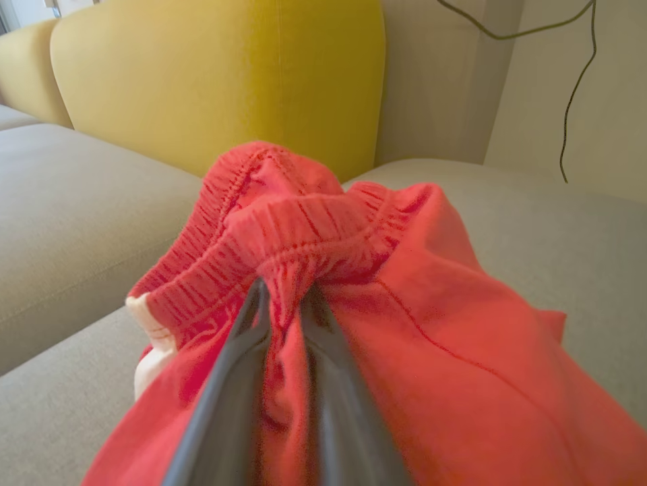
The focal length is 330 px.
1. the spot at pixel 34,305 or the spot at pixel 118,22 nearer to camera
The spot at pixel 34,305
2. I need to know: is the spot at pixel 19,121 nearer the camera than the spot at pixel 488,40 is?
No
3. Range to the spot at pixel 234,69 in inches?
18.9 inches
4. Check whether the distance from the camera to the spot at pixel 38,194 is below 50 inches.
Yes
5. I'd like the distance from the camera to the spot at pixel 59,182. I need it in inches.
22.7 inches
